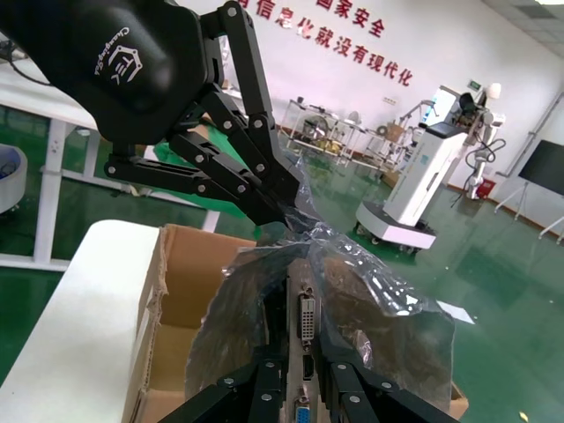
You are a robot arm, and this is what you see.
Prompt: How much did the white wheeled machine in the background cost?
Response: The photo can't show what that machine cost.

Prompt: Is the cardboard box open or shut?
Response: The cardboard box is open at the top.

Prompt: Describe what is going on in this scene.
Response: A black robot gripper is in the foreground near a part with video-style ports, and a second black robotic arm reaches in from above to a clear plastic bag. A cardboard box sits beside them on a white surface. Behind is a room with a shiny green floor, work tables, a white wheeled machine and red lettering on the wall.

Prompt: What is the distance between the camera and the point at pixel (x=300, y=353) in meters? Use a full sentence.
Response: In camera coordinates, the point at pixel (x=300, y=353) has a depth of 0.15 meters.

